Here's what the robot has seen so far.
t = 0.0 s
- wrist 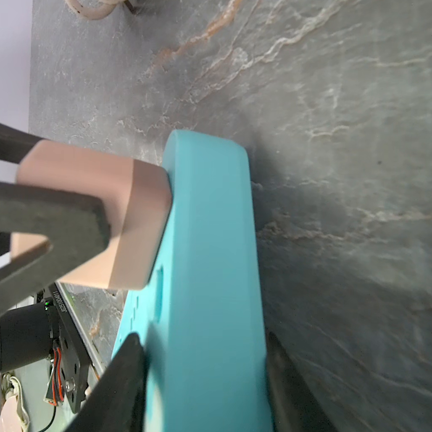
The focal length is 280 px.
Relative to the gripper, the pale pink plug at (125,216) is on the left.
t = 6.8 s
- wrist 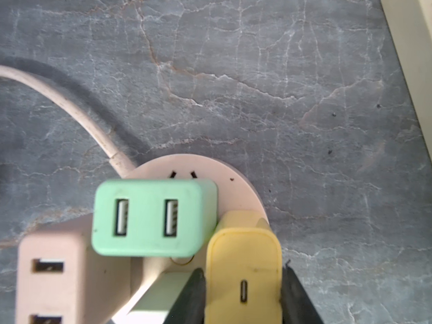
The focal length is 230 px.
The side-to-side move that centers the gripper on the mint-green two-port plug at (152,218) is 3.3 cm to the left.
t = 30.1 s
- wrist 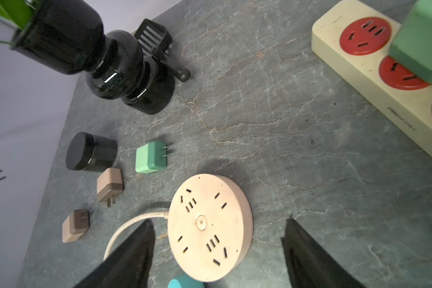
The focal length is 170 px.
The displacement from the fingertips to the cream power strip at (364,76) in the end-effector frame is 13.3 cm to the right, 6.5 cm up and 9.6 cm forward.
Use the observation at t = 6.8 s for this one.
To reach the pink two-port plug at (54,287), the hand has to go left.
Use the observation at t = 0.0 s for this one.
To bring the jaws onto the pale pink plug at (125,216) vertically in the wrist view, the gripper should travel 4.2 cm up.
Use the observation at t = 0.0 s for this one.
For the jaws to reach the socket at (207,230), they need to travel 0.2 cm to the right, 3.7 cm up and 1.3 cm forward.
